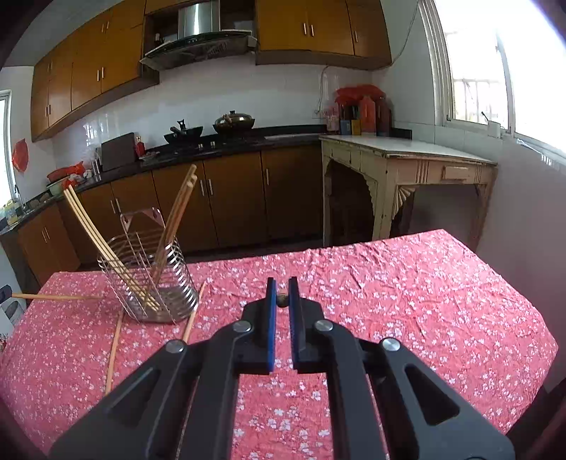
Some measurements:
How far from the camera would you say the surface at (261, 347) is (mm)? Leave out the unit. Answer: 71
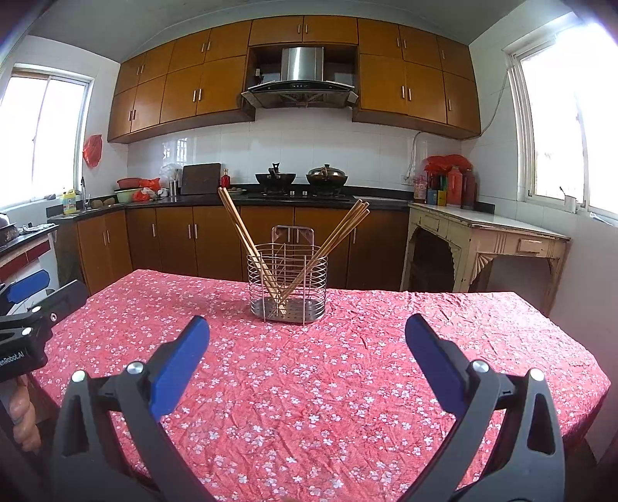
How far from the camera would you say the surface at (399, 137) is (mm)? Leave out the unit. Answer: 1866
